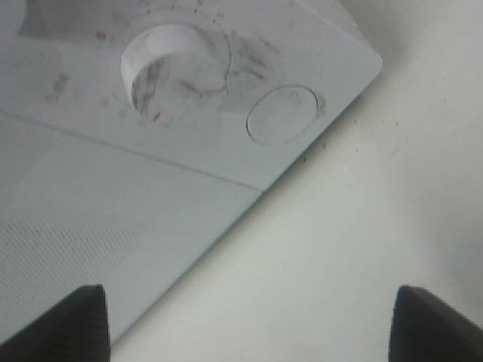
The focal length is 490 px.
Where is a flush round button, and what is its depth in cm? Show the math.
Position in the image: (284, 112)
Edges: (253, 140), (309, 90)
Size in pixels = √((309 − 253)² + (140 − 90)²) = 75 px
Physical size ≈ 3.5 cm
Depth = focal length × physical size / size in pixels = 490 × 3.5 / 75 = 22.9 cm
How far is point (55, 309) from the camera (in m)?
0.102
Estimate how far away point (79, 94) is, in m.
0.189
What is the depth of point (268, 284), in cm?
27.8
